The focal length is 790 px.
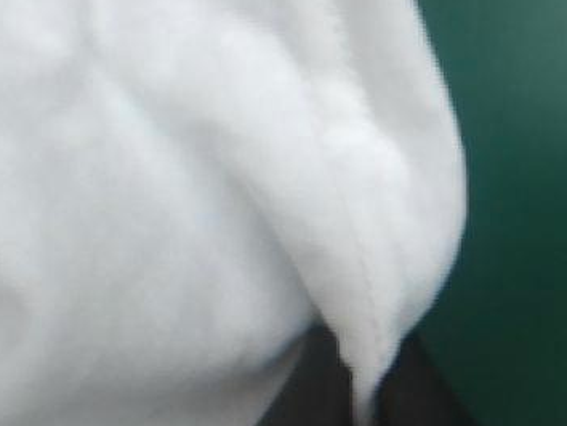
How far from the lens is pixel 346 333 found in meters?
0.110

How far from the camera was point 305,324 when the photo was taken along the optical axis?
0.120 meters

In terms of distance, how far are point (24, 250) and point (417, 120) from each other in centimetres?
6.2

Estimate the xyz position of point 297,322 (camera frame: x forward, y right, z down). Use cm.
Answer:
(12.0, 0.2, 1.7)

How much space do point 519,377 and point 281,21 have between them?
64 mm

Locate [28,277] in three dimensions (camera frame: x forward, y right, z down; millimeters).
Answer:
(124, -38, 10)

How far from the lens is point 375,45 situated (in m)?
0.107

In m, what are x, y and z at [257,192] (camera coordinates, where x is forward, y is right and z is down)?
(0.114, -0.004, -0.003)

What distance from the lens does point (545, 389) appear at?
0.394ft

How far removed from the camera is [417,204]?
0.361ft

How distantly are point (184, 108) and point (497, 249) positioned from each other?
1.94 inches

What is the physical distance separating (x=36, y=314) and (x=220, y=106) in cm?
4.4

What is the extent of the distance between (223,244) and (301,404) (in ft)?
0.107

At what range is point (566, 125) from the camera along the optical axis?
0.339 feet

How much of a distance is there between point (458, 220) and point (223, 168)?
0.035 metres

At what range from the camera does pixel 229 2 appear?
11.2 cm

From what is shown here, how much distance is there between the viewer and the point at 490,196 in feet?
0.360

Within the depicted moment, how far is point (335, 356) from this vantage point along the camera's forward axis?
107mm
